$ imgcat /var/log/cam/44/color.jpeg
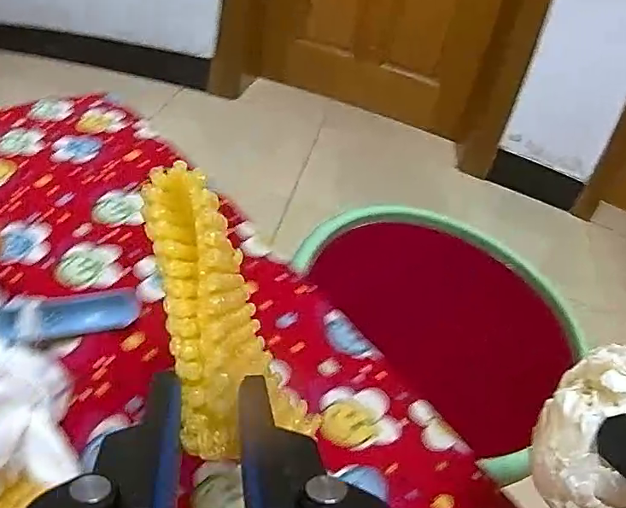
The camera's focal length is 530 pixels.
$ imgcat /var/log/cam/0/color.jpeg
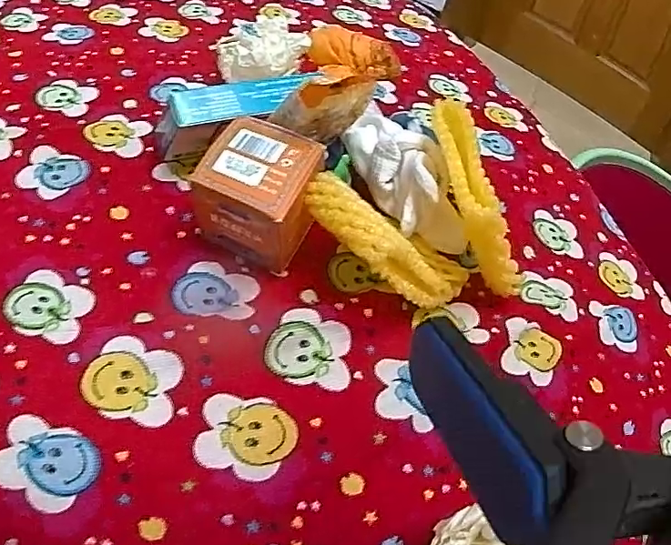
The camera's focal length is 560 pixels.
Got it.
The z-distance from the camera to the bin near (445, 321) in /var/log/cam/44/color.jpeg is 0.5 metres.
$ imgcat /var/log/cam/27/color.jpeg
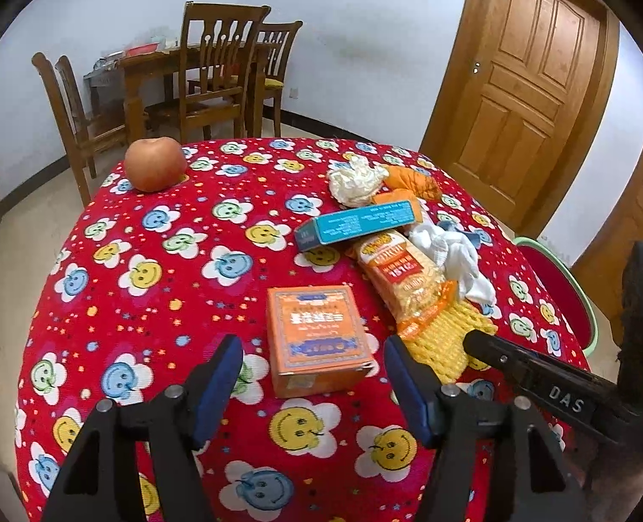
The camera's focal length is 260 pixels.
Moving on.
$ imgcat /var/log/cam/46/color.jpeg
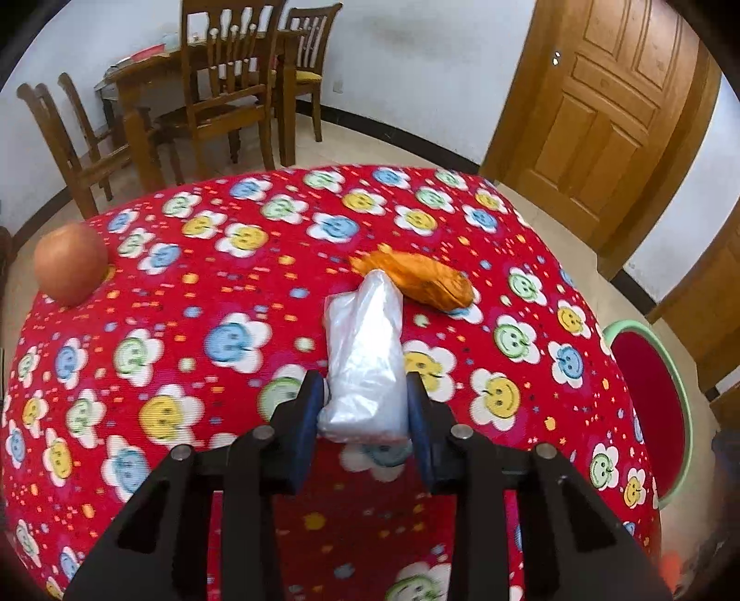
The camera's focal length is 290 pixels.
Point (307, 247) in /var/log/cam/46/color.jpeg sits 0.2 metres from the camera.
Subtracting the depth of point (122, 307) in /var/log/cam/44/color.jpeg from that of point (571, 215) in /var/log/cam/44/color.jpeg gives 1.4 metres.
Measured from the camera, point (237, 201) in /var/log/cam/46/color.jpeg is 0.2 metres away.
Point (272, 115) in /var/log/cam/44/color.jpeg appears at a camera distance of 1.7 metres.
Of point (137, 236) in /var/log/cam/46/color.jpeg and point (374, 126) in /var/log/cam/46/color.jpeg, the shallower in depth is point (137, 236) in /var/log/cam/46/color.jpeg.
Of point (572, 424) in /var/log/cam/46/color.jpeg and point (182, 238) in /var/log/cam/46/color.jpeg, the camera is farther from point (182, 238) in /var/log/cam/46/color.jpeg.
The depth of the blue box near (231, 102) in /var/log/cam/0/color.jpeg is 0.3 metres.
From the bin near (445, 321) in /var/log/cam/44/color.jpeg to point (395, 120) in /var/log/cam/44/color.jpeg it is 1.5 metres.
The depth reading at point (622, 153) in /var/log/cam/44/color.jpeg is 1.5 metres.
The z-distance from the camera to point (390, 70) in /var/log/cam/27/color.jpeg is 1.3 metres.
